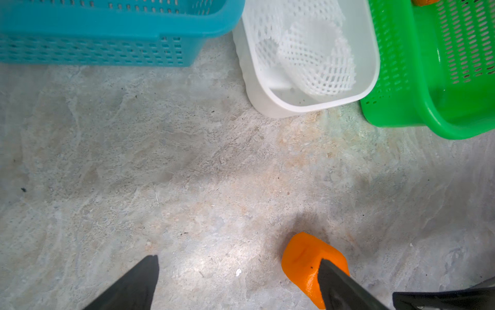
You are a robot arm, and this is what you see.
[request] Would the jaws have to travel up or down in the wrist-cam image to be aimed directly at the blue basket @ (117, 32)?
[reply] Up.
[request] Check whether the orange @ (305, 252) sits less than 20 cm away from the jaw tips. (Y/N)
[reply] Y.
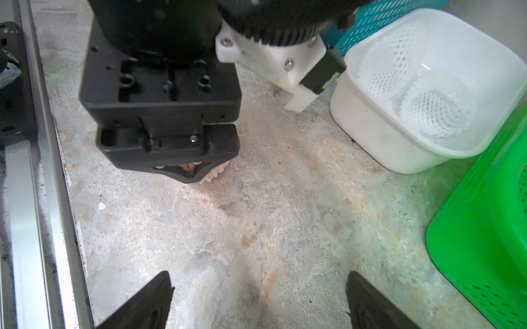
[request] Check whether the basket @ (469, 235) sits less than 27 cm away from the jaw tips. (Y/N)
[reply] Y.
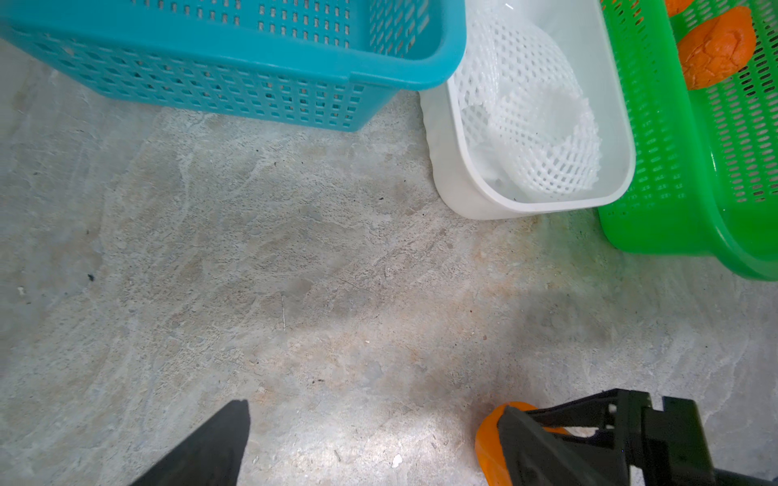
[request] Check whether the blue basket @ (309, 63) sits less than 30 cm away from the jaw tips. (Y/N)
[reply] Y.
